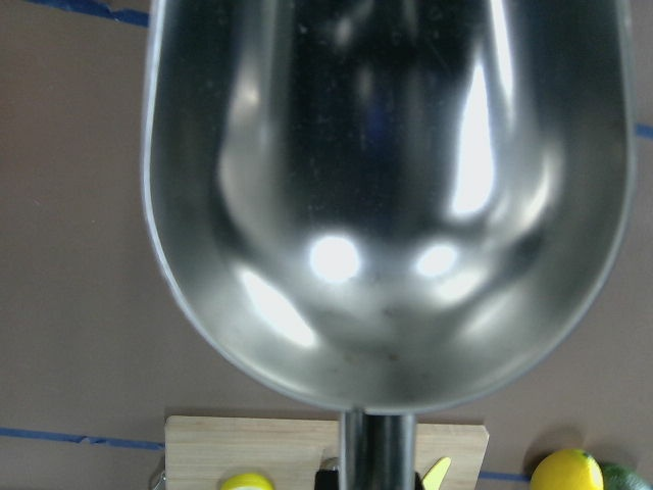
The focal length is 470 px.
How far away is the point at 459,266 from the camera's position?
137 millimetres

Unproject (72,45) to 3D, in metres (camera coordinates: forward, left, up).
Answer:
(0.342, 0.185, 0.144)

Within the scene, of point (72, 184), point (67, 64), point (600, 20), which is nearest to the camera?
point (600, 20)

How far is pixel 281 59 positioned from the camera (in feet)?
0.45

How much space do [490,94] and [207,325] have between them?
0.348 feet

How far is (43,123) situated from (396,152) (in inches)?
13.08

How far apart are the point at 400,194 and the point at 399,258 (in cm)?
1.9

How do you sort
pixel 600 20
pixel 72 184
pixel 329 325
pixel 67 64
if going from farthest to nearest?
pixel 72 184 > pixel 67 64 > pixel 600 20 > pixel 329 325

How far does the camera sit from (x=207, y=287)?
13.0cm

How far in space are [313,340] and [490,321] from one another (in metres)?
0.05

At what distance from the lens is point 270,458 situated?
1.570 feet

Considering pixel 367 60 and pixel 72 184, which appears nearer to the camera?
pixel 367 60

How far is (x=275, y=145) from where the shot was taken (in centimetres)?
13.6

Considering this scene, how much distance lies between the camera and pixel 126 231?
1.298 ft

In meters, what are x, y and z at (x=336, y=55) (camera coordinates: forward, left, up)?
(0.136, -0.002, 0.054)

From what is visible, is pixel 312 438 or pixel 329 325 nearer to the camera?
pixel 329 325

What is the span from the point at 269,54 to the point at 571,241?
0.11 metres

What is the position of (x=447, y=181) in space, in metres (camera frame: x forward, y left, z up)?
(0.139, -0.035, 0.018)

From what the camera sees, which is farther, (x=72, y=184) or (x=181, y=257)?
(x=72, y=184)

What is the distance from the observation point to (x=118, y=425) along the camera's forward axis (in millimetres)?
468

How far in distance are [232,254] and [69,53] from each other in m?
0.30

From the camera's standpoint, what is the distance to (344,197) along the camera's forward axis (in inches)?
5.32

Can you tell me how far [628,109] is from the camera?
0.15m
